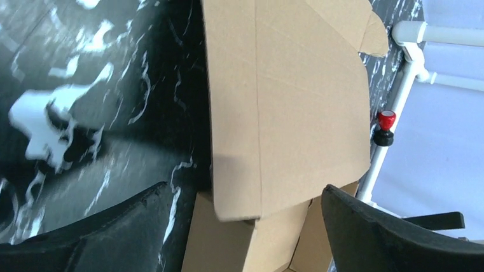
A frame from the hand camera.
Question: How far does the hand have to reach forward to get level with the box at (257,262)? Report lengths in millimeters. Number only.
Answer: 39

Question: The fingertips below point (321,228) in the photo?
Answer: no

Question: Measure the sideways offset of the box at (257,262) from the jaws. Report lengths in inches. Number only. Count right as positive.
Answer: 0.5

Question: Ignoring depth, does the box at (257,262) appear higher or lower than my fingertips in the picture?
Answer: lower

